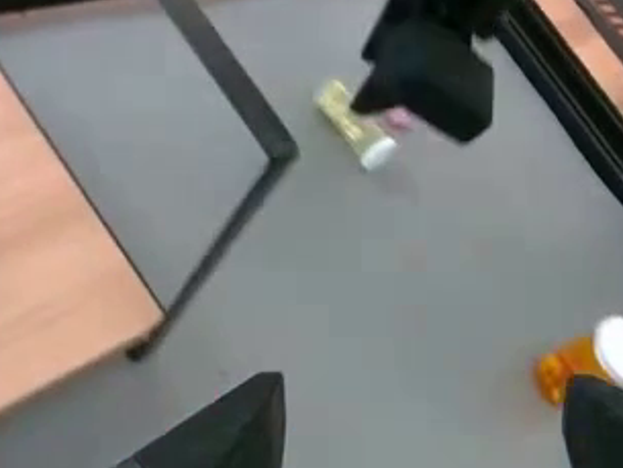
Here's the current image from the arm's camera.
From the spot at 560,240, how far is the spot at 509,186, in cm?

About 5.9 centimetres.

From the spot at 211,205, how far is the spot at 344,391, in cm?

About 13.2 centimetres.

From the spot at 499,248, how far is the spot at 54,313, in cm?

About 31.5 centimetres.

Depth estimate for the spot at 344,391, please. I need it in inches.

About 14.5 inches.

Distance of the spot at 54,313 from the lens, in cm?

About 28.0 centimetres.

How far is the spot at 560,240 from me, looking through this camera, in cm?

About 51.3 centimetres.

